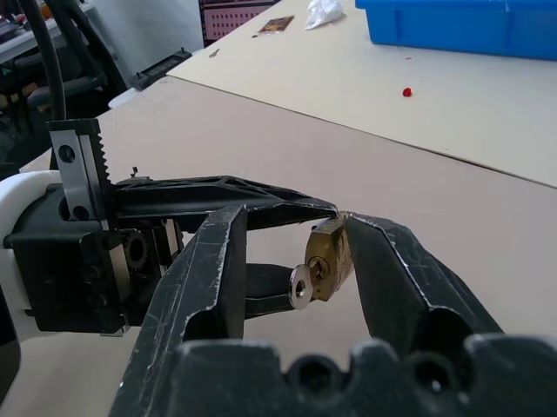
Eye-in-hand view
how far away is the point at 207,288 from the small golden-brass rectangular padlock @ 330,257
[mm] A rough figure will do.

~70 millimetres.

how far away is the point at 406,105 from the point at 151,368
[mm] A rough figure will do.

~348 millimetres.

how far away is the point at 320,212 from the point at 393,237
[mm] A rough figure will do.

~53 millimetres.

